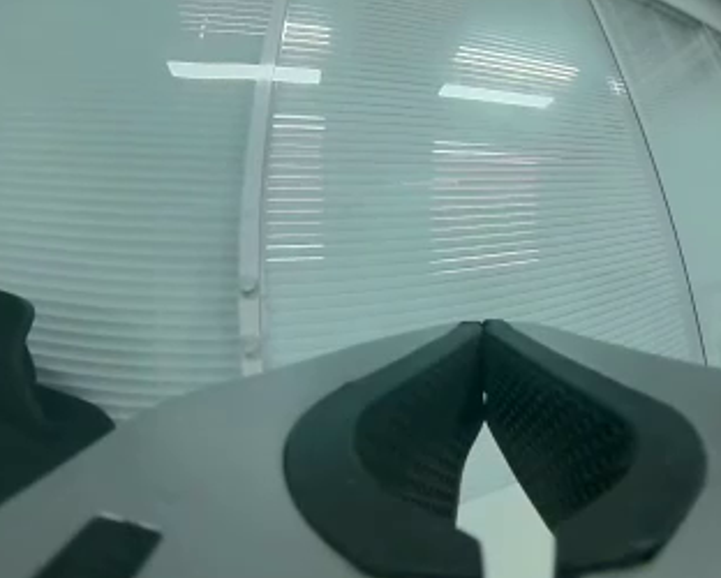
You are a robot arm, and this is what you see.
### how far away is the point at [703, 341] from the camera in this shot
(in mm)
~748 millimeters.

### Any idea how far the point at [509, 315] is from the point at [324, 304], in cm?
~35.9 centimeters.

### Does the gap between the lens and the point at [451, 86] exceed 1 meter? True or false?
False.

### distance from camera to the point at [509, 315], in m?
~0.686 meters.

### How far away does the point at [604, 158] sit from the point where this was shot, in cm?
~75.9 centimeters.

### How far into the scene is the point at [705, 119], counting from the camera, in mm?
~856 millimeters.

